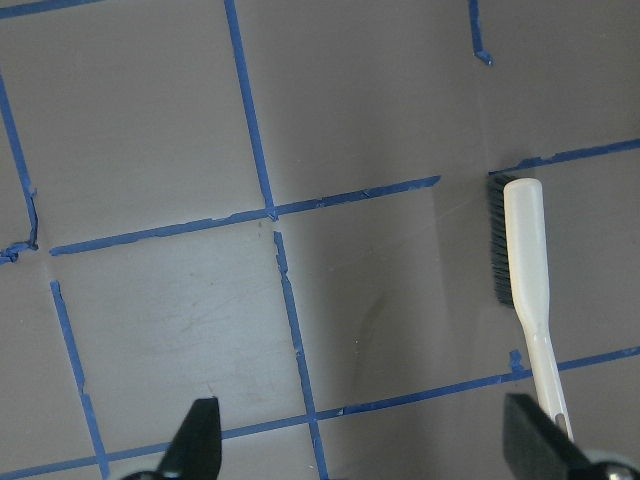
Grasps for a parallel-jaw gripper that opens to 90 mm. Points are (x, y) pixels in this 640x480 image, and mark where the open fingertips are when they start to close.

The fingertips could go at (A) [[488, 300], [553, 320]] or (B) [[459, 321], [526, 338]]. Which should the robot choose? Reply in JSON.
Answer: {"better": "A", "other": "finger_hits_object"}

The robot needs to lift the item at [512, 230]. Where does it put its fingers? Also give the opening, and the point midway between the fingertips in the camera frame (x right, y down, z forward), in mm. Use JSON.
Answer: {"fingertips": [[492, 307], [550, 292]], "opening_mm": 65, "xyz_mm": [212, 62, 494]}

